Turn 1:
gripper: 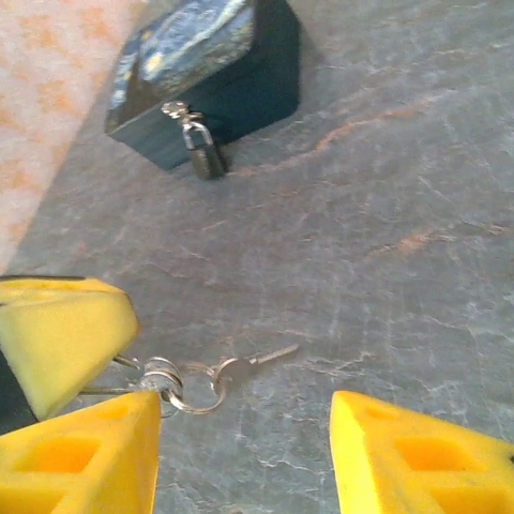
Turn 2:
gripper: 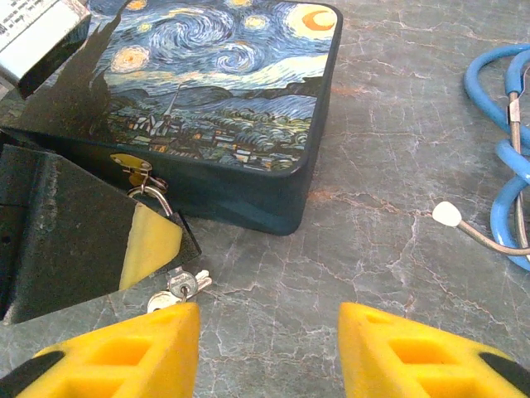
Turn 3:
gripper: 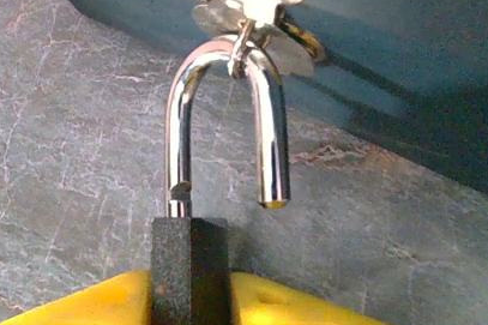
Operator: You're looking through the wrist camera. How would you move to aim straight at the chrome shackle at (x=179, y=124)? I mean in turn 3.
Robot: 3 mm left; 34 mm up
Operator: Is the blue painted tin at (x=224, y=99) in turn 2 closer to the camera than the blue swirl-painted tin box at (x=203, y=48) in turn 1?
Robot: yes
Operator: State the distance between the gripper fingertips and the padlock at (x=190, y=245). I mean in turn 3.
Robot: approximately 18 mm
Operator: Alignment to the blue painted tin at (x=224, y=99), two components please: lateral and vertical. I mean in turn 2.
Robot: 23 mm left; 44 mm up
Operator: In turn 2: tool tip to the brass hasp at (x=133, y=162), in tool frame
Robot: 68 mm left; 17 mm up; 85 mm forward
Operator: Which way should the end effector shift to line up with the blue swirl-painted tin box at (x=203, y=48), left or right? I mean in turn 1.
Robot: left
